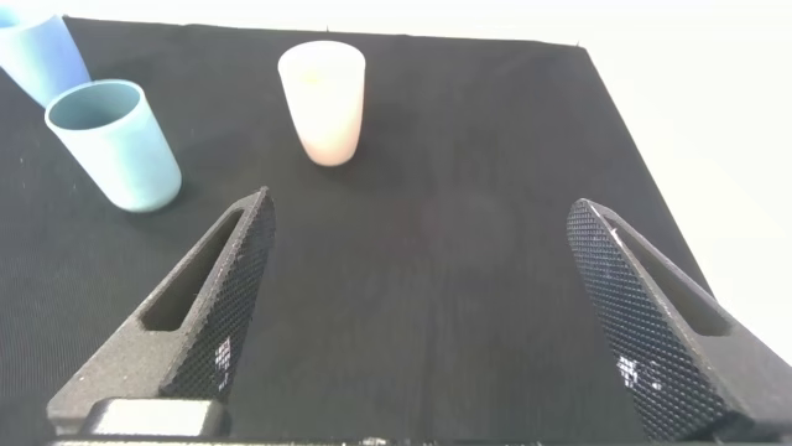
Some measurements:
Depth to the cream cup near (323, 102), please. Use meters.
I'd say 0.355 m.

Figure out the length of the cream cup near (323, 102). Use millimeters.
Best guess, 120 mm.

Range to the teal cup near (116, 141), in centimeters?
31.6 cm from the camera.

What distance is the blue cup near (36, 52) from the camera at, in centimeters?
I'd estimate 41.1 cm.

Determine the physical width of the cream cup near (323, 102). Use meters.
Around 0.071 m across.

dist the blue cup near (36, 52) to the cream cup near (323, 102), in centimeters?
roughly 32.0 cm

